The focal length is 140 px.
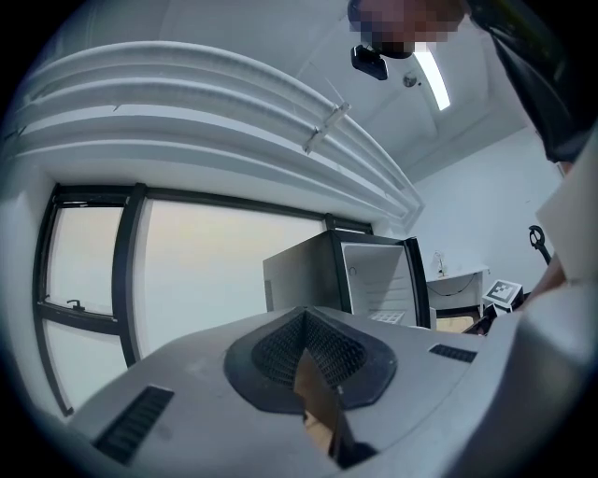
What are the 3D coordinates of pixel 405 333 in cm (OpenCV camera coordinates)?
(5.8, 5.3, 5.9)

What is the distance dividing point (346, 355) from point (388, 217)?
7.647 ft

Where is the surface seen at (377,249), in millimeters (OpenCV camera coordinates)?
(209, 31, 360)

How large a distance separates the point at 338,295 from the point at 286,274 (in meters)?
0.167

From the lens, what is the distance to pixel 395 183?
5.011 ft

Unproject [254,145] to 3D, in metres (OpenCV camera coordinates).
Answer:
(-0.317, -0.634, 0.828)

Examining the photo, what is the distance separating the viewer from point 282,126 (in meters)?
0.703

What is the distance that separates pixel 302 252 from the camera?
0.967ft

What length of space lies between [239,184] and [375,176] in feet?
4.149

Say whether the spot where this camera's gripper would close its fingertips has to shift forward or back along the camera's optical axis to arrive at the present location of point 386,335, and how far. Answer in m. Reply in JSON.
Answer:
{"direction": "back", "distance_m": 0.049}

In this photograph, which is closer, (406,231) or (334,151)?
(334,151)

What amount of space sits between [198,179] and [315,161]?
0.866m

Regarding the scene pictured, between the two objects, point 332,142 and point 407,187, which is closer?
point 332,142

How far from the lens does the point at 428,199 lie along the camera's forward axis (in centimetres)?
201.0

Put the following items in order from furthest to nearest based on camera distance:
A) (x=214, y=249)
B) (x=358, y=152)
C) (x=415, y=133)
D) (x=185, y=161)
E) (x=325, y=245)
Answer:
(x=415, y=133) → (x=358, y=152) → (x=214, y=249) → (x=185, y=161) → (x=325, y=245)

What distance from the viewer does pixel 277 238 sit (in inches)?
45.34

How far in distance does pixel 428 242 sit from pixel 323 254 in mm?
2810

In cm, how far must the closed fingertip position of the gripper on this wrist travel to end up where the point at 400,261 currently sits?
49.4

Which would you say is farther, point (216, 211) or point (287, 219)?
point (287, 219)

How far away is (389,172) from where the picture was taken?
50.91 inches

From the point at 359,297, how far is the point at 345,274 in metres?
0.407

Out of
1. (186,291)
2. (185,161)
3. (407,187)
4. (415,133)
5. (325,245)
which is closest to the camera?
(325,245)

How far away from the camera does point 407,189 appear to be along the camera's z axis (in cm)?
153.4

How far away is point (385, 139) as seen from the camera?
1.967 m

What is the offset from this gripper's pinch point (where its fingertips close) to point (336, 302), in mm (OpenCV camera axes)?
(48, 48, 101)

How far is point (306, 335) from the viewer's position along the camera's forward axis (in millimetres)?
100

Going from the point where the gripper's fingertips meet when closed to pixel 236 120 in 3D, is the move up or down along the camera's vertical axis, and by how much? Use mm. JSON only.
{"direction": "up", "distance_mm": 706}
